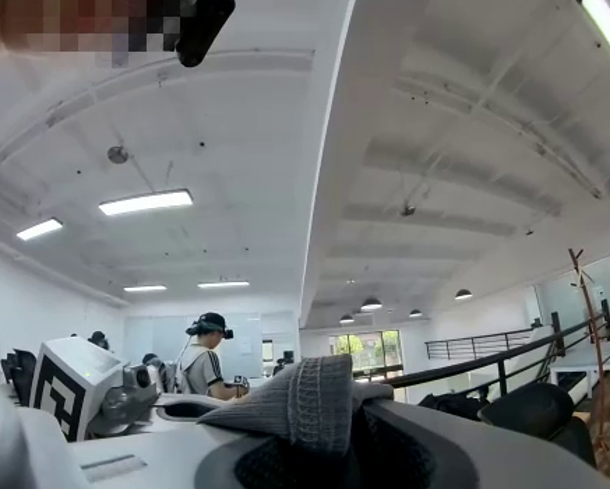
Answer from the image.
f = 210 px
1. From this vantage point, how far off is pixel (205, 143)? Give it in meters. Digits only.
2.60
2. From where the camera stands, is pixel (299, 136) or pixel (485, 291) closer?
pixel (299, 136)
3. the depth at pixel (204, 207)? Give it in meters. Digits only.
3.72
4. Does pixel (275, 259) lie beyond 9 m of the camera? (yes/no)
no
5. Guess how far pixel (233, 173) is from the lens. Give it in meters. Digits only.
3.12
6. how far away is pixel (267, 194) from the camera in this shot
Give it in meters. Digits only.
3.58
